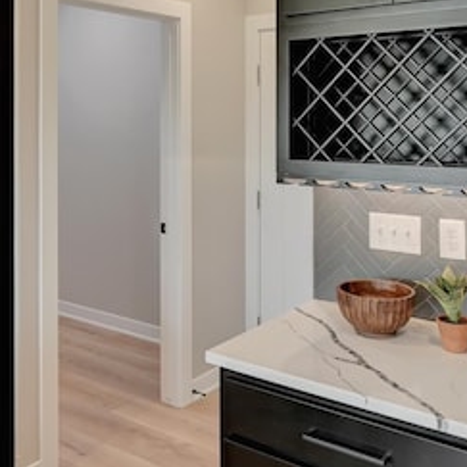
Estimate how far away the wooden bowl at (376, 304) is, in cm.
196.7
